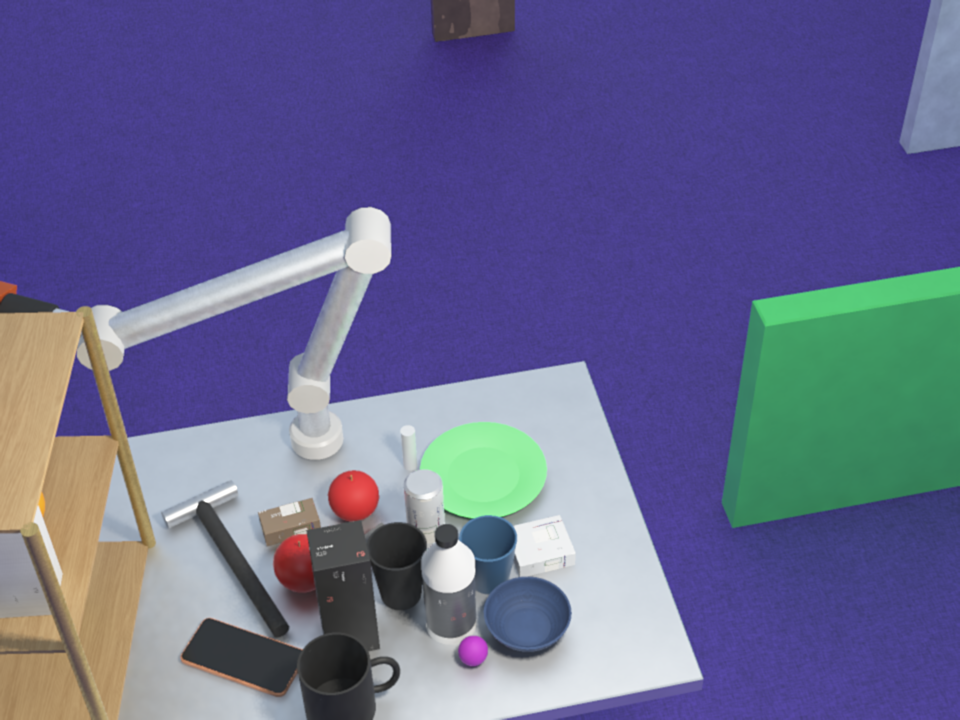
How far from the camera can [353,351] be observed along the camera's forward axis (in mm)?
3729

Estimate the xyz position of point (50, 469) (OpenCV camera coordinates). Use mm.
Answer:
(-554, 141, 1940)

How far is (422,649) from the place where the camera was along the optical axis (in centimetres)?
201.0

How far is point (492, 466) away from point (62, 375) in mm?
712

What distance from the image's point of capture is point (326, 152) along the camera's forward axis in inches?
169.26

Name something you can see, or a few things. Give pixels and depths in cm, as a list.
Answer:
- box (542, 547): 209.1 cm
- bowl (527, 613): 204.3 cm

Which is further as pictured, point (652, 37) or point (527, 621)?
point (652, 37)

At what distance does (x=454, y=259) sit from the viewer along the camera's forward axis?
13.008 ft

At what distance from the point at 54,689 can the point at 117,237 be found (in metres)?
2.26

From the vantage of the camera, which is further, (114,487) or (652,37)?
(652,37)

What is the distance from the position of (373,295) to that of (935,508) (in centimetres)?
147.7

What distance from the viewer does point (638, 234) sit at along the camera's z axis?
13.198ft

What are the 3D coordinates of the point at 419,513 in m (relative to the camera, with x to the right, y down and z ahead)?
(-0.082, 0.209, 2.047)

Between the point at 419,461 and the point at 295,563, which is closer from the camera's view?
the point at 295,563

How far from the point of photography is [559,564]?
2.09m

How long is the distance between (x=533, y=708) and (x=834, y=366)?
4.306 ft

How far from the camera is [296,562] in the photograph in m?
2.03

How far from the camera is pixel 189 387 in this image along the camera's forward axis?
3652 mm
